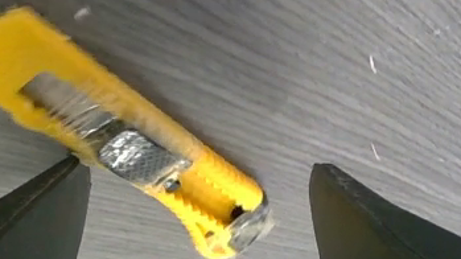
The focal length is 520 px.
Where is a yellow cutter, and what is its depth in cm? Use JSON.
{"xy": [11, 58], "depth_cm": 11.1}
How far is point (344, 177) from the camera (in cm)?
12.1
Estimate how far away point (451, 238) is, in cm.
8.8
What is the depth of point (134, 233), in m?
0.183
